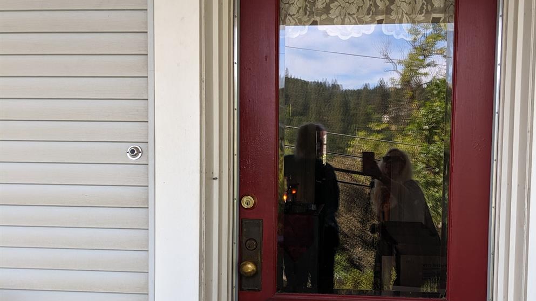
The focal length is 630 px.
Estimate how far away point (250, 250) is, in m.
2.12
